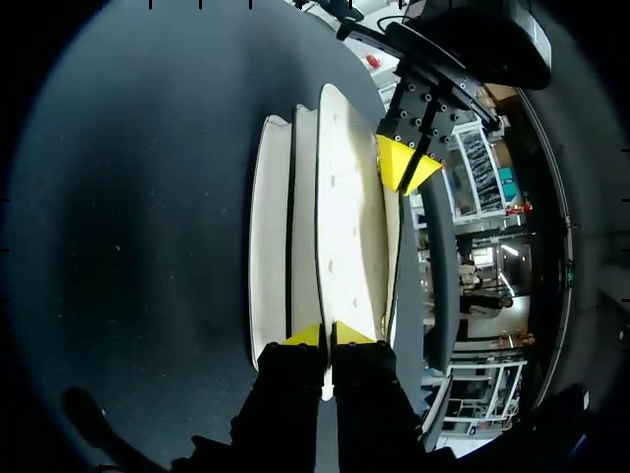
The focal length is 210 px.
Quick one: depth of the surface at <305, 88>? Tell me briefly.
The surface at <305, 88> sits about 8.2 in away.
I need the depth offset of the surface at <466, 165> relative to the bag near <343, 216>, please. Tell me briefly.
76.0 in farther.
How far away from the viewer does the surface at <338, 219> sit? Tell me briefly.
That's 4.6 in.
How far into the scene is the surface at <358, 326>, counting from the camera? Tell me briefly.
The camera is 5.1 in from the surface at <358, 326>.
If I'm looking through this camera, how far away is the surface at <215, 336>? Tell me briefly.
Looks like 4.2 in.
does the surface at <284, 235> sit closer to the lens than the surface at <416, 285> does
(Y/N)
Y
